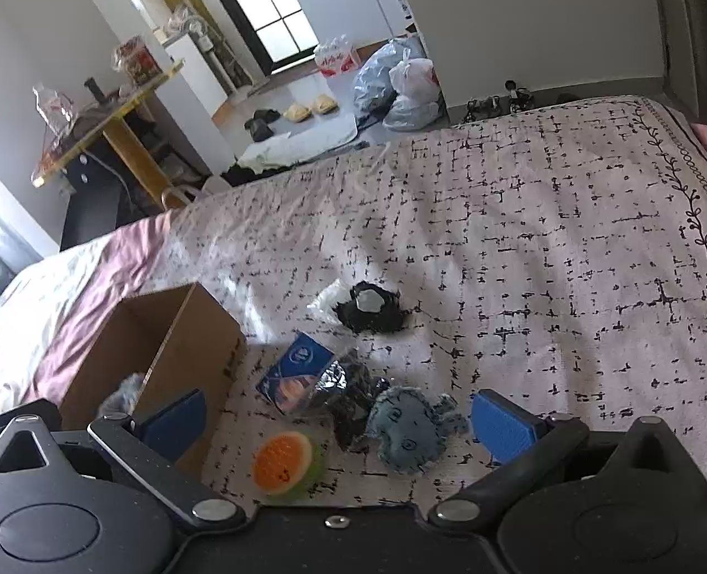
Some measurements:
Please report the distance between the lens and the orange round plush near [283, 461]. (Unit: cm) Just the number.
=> 30.0
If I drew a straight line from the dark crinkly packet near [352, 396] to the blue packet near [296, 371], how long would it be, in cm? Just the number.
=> 7.5
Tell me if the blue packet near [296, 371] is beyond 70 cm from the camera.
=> No.
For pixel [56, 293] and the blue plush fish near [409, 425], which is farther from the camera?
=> pixel [56, 293]
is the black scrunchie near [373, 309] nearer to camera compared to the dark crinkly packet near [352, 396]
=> No.
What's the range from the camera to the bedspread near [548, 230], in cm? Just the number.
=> 39.1
